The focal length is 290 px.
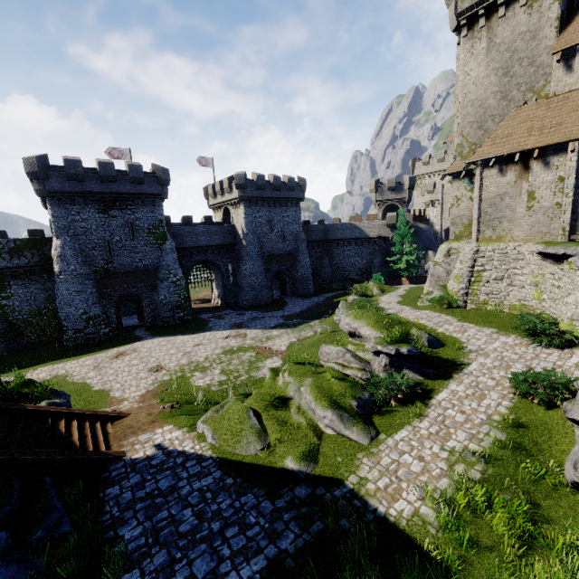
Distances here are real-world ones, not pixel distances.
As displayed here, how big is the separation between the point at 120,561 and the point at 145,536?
715mm

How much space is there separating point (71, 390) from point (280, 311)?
21.4 meters

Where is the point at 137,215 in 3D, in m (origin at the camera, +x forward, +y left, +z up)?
(30.38, 15.99, 7.74)

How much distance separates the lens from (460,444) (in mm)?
8688

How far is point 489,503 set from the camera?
22.8 feet

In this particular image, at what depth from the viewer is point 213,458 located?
9.16 meters

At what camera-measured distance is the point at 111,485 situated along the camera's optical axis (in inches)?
329

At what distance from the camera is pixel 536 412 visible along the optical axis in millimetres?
9484

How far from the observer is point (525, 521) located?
6504mm

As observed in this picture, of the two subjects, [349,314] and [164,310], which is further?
[164,310]

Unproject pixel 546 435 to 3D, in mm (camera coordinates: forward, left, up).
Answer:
(8727, -7758, -4404)

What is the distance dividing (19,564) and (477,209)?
1032 inches

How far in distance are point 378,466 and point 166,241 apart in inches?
1223

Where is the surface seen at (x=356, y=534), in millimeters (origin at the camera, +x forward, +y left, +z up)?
(6598, -1536, -5577)

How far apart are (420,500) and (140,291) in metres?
31.4

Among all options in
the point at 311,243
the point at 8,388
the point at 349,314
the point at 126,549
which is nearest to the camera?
the point at 126,549

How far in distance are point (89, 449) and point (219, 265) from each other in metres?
31.8

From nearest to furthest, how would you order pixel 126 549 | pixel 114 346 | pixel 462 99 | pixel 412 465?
pixel 126 549 < pixel 412 465 < pixel 462 99 < pixel 114 346

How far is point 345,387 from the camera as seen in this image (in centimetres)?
1104

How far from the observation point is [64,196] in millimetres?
26609

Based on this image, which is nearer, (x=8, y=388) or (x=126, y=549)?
(x=126, y=549)

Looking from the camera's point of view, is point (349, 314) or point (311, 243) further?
point (311, 243)

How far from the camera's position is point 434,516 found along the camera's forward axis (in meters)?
6.81
